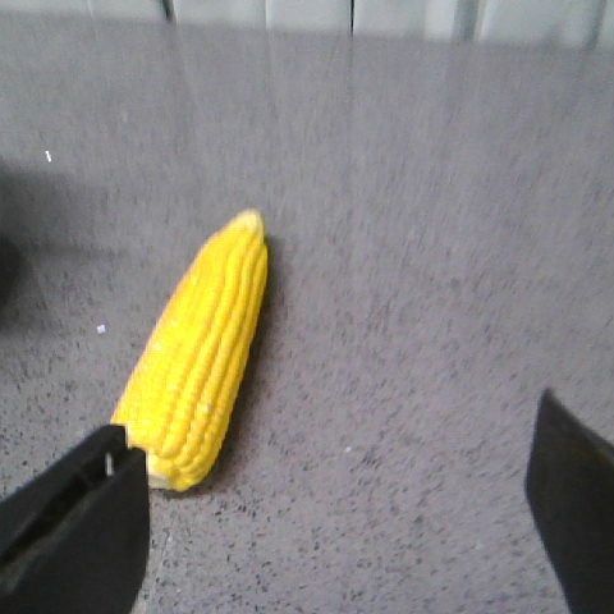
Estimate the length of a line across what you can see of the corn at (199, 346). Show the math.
Actual span ≈ 4.8 cm
Endpoints: (156, 326), (243, 367)
Apparent span = √((243 − 156)² + (367 − 326)²) = 96 px
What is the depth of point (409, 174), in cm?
46.9
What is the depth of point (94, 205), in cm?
44.8
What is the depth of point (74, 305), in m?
0.38
